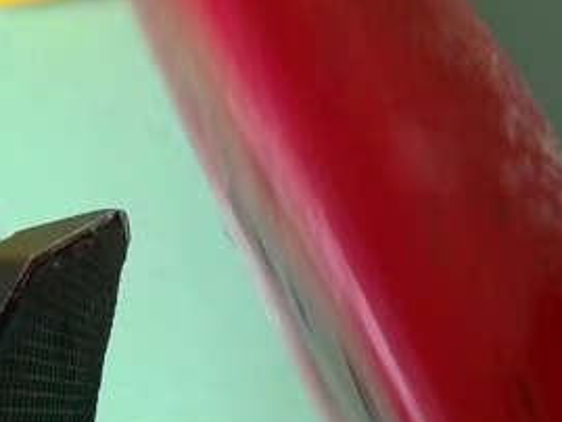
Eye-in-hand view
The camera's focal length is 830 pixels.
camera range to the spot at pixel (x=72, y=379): 86 millimeters
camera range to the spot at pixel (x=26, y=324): 74 millimeters
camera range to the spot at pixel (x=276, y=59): 60 millimeters
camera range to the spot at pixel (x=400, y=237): 60 millimeters
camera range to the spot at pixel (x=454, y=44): 71 millimeters
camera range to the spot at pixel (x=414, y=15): 69 millimeters
